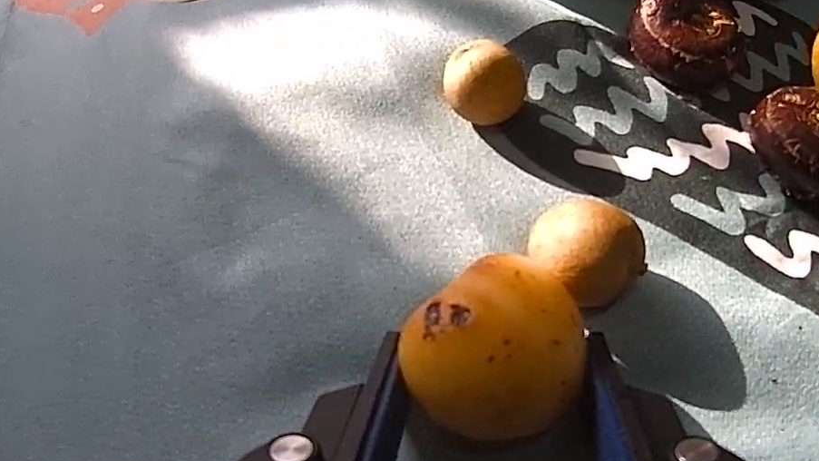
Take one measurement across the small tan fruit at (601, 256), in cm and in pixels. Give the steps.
Actual span: about 2.6 cm
Edges: (549, 208), (630, 284)
Apparent span = sqrt((630 - 549)^2 + (284 - 208)^2) = 111 px
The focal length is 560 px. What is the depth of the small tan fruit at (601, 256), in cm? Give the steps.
Depth = focal length * actual span / apparent span = 560 * 2.6 / 111 = 13.1 cm
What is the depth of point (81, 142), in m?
0.164
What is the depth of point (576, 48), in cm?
19.1
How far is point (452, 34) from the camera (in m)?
0.198
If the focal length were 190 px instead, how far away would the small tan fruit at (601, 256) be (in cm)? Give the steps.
Depth = focal length * actual span / apparent span = 190 * 2.6 / 111 = 4.5 cm
